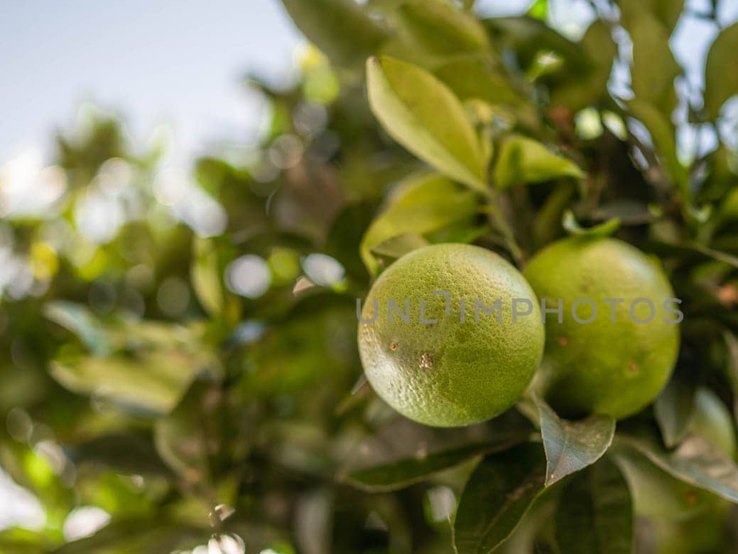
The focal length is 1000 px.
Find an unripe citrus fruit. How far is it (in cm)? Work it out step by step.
Pixel: (450, 335)
Edges: (364, 366), (537, 305)
Size in pixels = √((537 - 364)² + (366 - 305)²) = 183 px
Actual size ≈ 6.1 cm
Depth = focal length · actual size / size in pixels = 1000 · 6.1 / 183 = 33.3 cm
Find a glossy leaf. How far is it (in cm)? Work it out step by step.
Pixel: (415, 453)
Edges: (344, 471), (511, 439)
Size in pixels = √((511 - 344)² + (471 - 439)²) = 170 px
Actual size ≈ 6.9 cm
Depth = focal length · actual size / size in pixels = 1000 · 6.9 / 170 = 40.6 cm
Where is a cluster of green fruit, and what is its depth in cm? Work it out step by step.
Pixel: (518, 343)
Edges: (359, 343), (675, 324)
Size in pixels = √((675 - 359)² + (343 - 324)²) = 317 px
Actual size ≈ 10.8 cm
Depth = focal length · actual size / size in pixels = 1000 · 10.8 / 317 = 34.1 cm
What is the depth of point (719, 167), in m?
0.474
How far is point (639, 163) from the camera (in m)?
0.471
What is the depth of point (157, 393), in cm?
56.5
